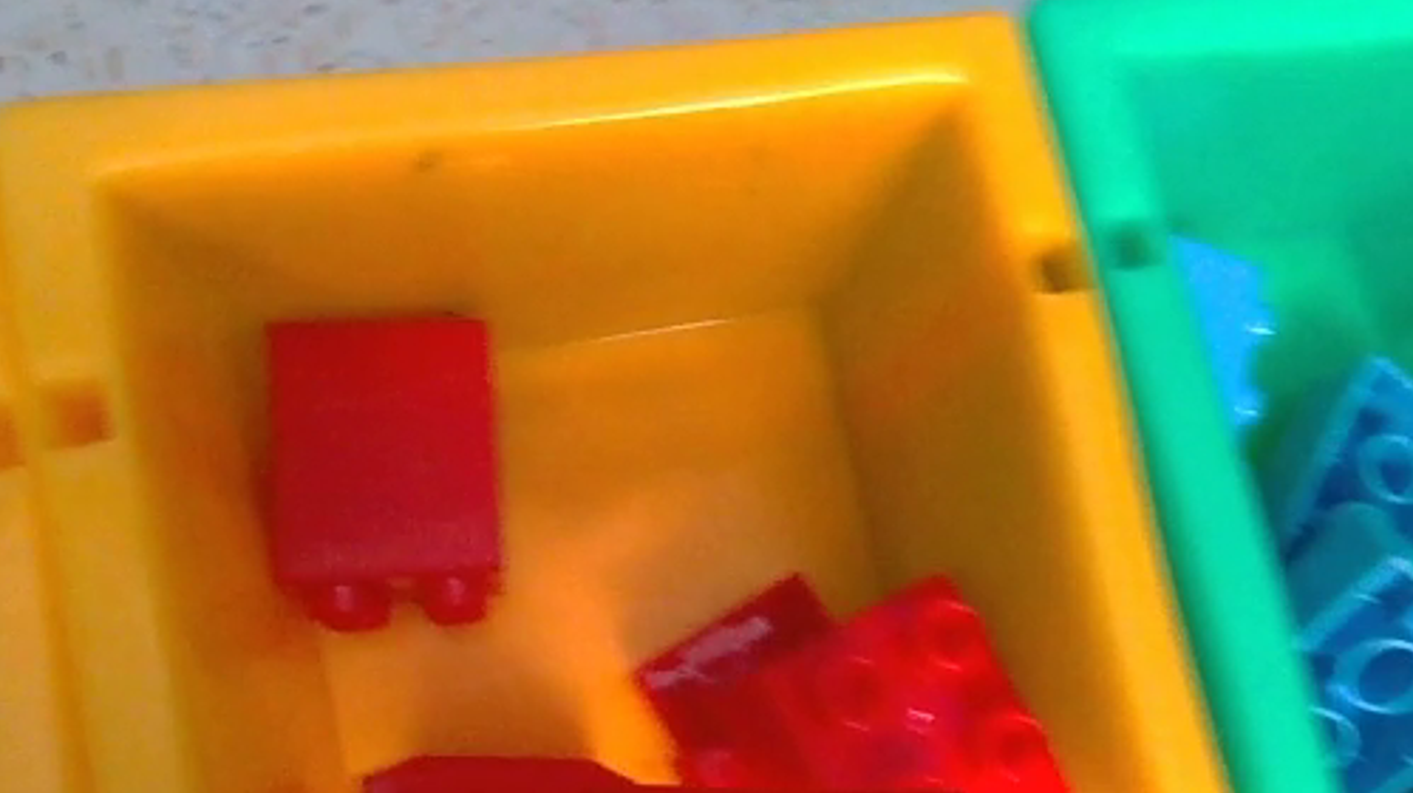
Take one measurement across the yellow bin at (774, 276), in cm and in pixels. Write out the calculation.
True size ≈ 12.0 cm
Edges: (59, 586), (1142, 495)
Size in pixels = sqrt((1142 - 59)^2 + (586 - 495)^2) = 1087 px
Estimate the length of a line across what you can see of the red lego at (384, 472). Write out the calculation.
True size ≈ 3.1 cm
Edges: (272, 477), (496, 469)
Size in pixels = sqrt((496 - 272)^2 + (477 - 469)^2) = 224 px
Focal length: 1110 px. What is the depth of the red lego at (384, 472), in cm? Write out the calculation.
Depth = focal length * true size / size in pixels = 1110 * 3.1 / 224 = 15.4 cm
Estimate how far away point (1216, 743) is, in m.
0.132
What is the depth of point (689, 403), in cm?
20.2
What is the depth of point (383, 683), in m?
0.185
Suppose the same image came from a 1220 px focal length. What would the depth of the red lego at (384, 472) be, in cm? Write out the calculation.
Depth = focal length * true size / size in pixels = 1220 * 3.1 / 224 = 16.9 cm
